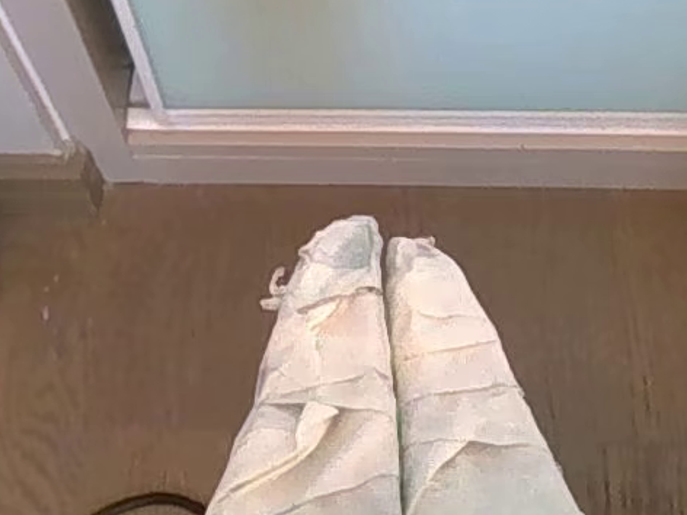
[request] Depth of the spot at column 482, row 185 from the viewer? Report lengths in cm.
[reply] 84.4 cm
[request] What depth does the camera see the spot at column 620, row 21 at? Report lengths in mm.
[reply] 679 mm
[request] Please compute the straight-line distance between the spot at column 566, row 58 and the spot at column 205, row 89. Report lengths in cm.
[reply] 27.8 cm
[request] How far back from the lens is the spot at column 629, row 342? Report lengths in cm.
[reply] 77.5 cm
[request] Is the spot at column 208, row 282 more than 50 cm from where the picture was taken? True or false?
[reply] True
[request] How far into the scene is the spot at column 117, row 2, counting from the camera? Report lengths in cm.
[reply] 65.7 cm
